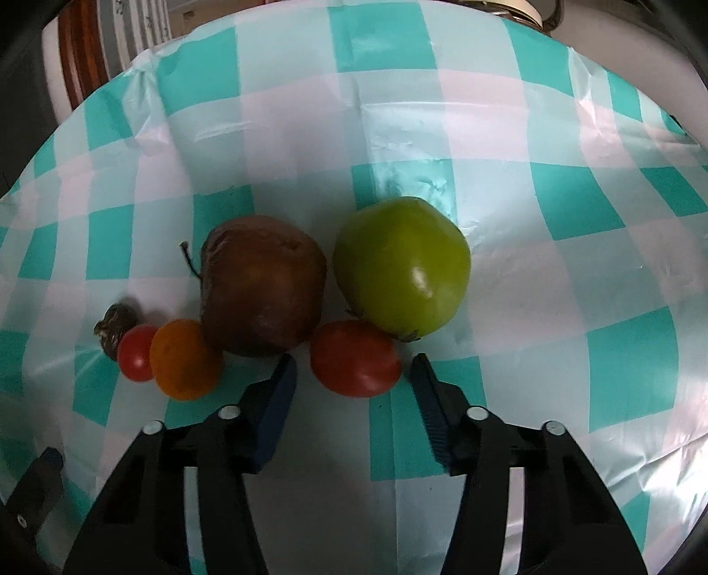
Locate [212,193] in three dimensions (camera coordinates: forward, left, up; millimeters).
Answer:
(139, 86, 60)

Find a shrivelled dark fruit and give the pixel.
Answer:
(116,324)

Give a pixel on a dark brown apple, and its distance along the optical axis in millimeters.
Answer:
[262, 286], 97 millimeters

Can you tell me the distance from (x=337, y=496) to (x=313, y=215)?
0.460ft

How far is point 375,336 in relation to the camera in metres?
0.109

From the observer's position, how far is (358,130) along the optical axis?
0.417 feet

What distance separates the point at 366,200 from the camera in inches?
5.56

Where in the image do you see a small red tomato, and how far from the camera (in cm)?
(355, 358), 10.5 cm

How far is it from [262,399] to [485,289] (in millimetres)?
117

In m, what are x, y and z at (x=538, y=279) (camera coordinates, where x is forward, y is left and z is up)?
(0.119, -0.095, 0.008)

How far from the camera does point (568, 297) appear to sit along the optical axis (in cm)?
10.6

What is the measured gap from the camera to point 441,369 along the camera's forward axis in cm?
12.7

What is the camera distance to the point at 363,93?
0.389 ft

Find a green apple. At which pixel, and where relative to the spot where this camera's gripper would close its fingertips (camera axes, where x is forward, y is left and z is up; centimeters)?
[402, 266], offset (-3.1, -1.6, 4.6)

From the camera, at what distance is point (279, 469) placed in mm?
101

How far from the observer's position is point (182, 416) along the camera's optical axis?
0.381 feet

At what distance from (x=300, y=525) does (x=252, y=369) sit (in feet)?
0.275

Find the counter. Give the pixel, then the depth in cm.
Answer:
(575, 266), 11.0 cm

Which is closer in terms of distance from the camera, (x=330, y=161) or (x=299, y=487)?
(x=299, y=487)

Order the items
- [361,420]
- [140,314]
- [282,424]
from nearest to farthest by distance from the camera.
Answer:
[282,424] → [361,420] → [140,314]

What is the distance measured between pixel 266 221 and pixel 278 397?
0.244 feet

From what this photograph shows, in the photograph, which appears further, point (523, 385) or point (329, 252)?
point (329, 252)
